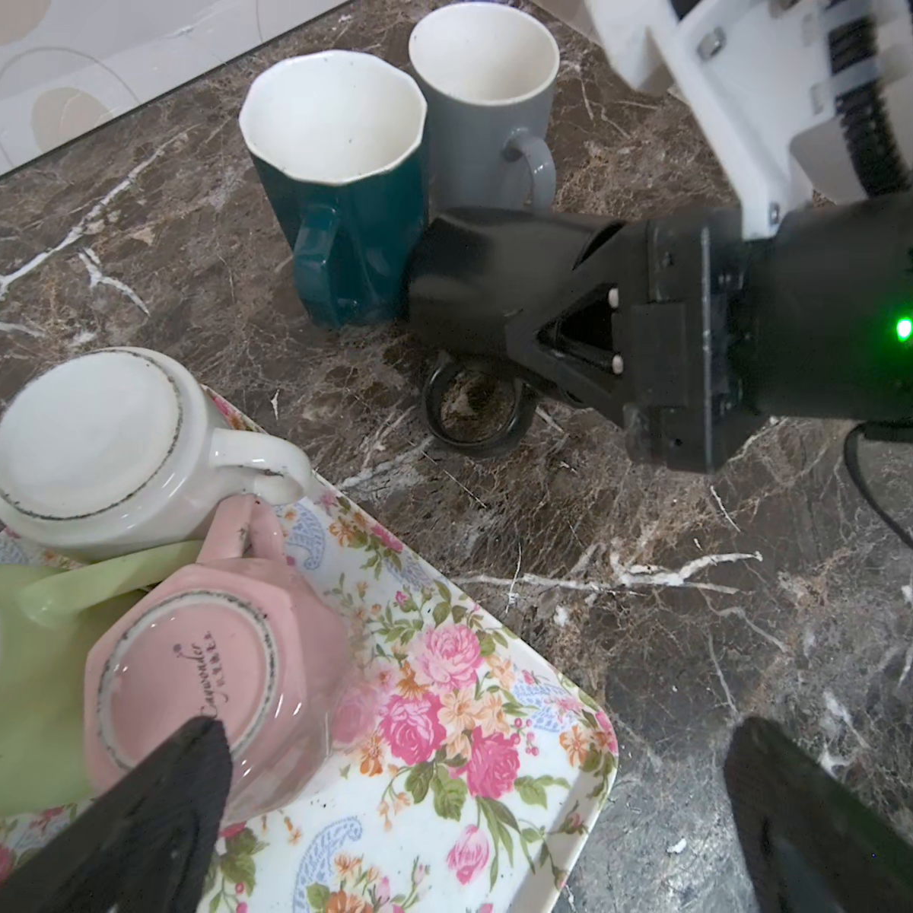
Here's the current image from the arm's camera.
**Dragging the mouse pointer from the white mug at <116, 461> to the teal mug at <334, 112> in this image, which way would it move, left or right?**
right

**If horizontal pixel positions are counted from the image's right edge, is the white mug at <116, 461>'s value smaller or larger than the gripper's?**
larger

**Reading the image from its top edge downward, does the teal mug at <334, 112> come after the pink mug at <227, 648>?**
no

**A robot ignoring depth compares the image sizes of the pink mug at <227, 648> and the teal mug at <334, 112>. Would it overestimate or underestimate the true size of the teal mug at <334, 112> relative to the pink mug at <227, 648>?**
underestimate

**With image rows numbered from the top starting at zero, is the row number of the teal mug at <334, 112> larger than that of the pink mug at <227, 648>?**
no

